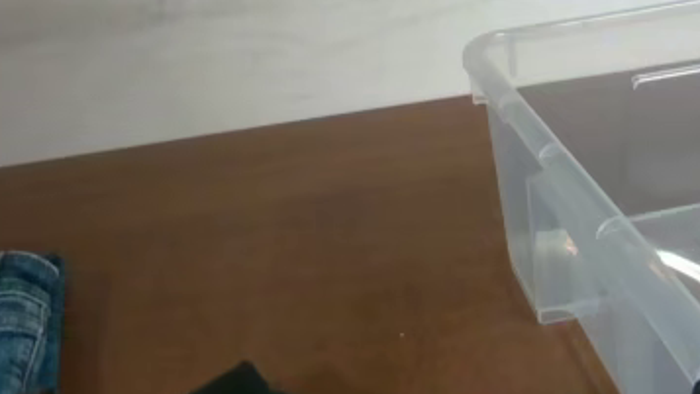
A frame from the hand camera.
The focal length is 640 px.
The real-world distance between pixel (146, 91) and pixel (330, 197) is approximately 24 cm.
Comparing pixel (273, 332) with pixel (389, 77), the object at greater depth is pixel (389, 77).
The camera is separated from pixel (146, 91) by 62 cm.
From pixel (285, 385) to pixel (336, 46) it is 36 cm.
